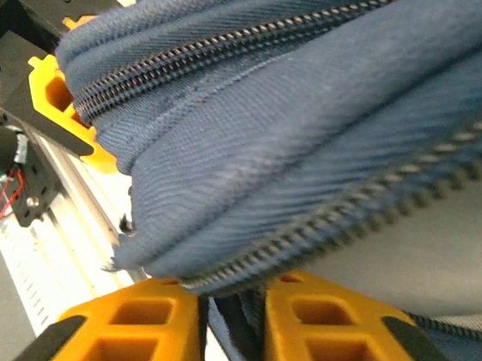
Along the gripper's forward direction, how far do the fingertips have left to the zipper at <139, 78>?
approx. 0.9 cm

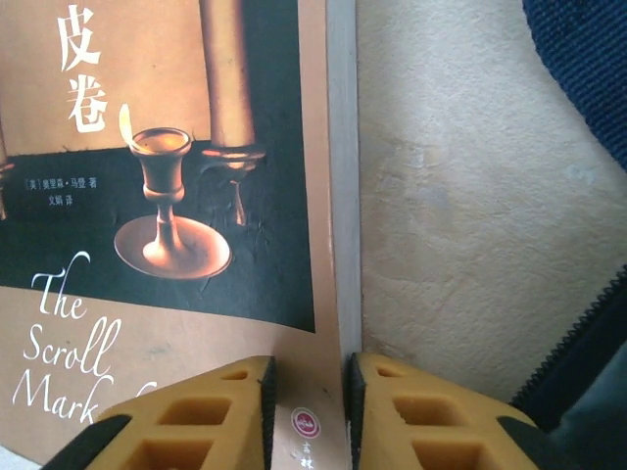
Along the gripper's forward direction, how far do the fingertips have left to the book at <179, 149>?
approx. 1.5 cm

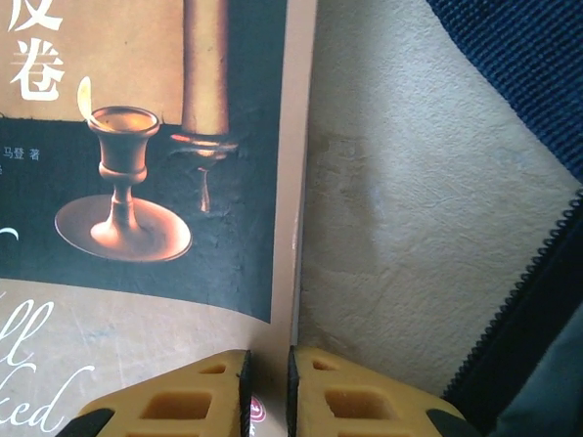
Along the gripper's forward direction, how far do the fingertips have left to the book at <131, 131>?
approx. 2.4 cm

